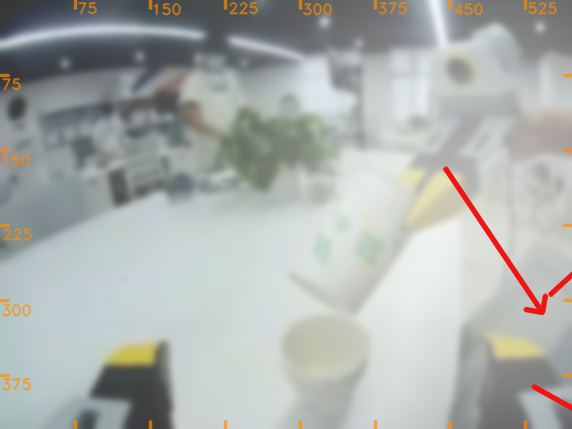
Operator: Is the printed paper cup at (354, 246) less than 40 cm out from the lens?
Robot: Yes.
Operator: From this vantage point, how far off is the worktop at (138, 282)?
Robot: ~48.7 cm.
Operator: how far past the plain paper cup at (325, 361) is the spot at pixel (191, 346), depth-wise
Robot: ~12.7 cm.
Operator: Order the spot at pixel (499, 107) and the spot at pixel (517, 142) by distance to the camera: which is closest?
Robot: The spot at pixel (499, 107).
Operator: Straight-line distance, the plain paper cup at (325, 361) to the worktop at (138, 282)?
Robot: ~44.4 cm.
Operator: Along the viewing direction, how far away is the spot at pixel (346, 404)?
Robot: ~21.2 cm.
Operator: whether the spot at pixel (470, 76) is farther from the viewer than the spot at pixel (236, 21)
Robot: No.
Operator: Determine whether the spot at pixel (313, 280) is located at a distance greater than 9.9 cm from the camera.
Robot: Yes.
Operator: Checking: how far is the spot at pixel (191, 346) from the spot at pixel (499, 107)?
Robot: ~44.6 cm.
